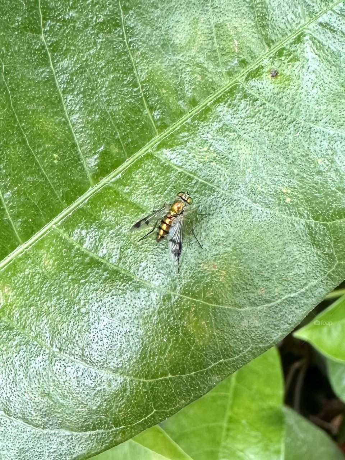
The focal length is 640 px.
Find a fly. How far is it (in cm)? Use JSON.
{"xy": [169, 224], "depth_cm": 8.7}
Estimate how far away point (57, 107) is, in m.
0.078
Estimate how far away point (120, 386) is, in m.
0.079
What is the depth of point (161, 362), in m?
0.079
